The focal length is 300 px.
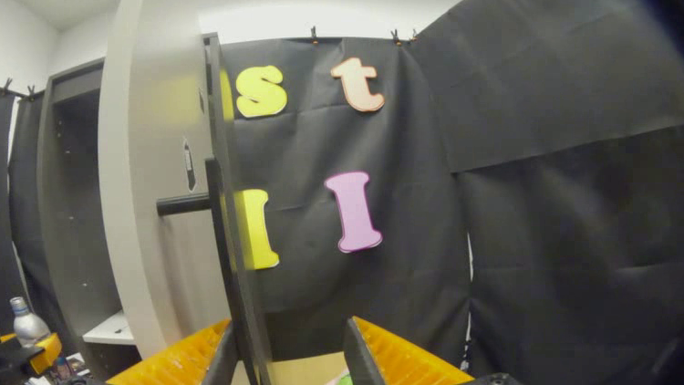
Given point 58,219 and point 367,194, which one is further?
point 367,194

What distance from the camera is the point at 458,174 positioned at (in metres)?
1.06

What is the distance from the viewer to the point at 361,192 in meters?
1.05

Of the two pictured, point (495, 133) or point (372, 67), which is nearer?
point (495, 133)

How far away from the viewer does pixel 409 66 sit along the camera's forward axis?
1.20m

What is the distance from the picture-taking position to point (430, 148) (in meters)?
1.12

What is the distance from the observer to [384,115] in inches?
44.70

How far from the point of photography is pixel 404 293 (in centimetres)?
101.7

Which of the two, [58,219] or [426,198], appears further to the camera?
[426,198]

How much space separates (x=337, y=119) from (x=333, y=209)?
390 mm

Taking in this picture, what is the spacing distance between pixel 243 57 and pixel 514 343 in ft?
5.55

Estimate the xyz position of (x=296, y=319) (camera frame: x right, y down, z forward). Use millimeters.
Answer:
(-140, 492, 910)

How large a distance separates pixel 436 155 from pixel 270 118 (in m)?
0.66

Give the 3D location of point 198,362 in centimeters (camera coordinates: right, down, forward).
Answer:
(-5.5, 7.9, 9.0)

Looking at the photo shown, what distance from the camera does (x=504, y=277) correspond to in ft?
2.87

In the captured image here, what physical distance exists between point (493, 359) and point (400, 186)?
901mm

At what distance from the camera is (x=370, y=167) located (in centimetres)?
107.8
